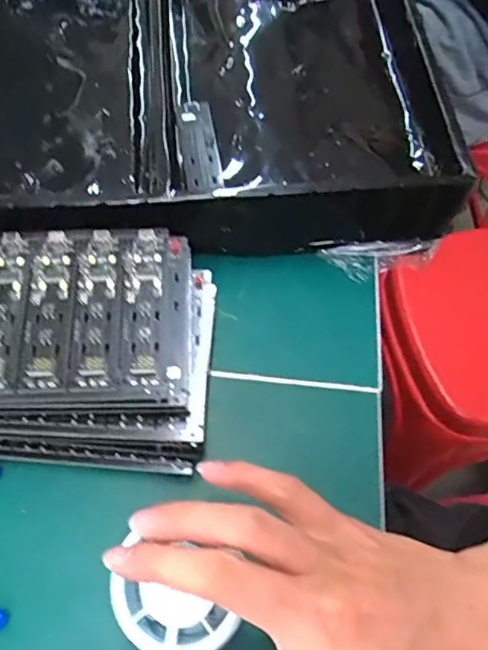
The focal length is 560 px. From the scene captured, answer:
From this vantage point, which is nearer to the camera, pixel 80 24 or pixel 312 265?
pixel 312 265

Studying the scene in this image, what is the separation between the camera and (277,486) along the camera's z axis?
24.7 cm

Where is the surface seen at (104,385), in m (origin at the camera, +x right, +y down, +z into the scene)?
(-0.068, 0.029, 0.270)

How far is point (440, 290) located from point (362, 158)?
379 millimetres

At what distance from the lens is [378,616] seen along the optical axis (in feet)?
0.684

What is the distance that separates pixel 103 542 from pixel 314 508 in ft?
0.414

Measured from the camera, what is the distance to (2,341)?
27.8cm

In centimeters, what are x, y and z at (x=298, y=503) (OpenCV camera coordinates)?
(2.3, 7.6, 24.4)

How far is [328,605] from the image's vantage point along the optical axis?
207mm

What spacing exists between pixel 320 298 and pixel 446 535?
0.234 meters

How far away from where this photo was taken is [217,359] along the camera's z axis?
1.152 feet

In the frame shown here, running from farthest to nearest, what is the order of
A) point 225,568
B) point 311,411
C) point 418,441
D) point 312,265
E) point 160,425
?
1. point 418,441
2. point 312,265
3. point 311,411
4. point 160,425
5. point 225,568

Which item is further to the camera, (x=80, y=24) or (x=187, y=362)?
(x=80, y=24)

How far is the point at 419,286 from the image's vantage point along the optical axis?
2.325 feet

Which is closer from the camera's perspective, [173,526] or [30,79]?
[173,526]

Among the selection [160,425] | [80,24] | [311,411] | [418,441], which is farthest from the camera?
[418,441]

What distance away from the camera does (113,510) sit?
12.08 inches

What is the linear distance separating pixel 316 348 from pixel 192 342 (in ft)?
0.315

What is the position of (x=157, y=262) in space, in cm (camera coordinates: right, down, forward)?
(-4.7, -3.4, 30.6)

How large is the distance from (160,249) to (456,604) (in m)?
0.214

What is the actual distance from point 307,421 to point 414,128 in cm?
21.7

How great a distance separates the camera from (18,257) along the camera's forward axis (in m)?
0.302

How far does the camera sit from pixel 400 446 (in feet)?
2.364
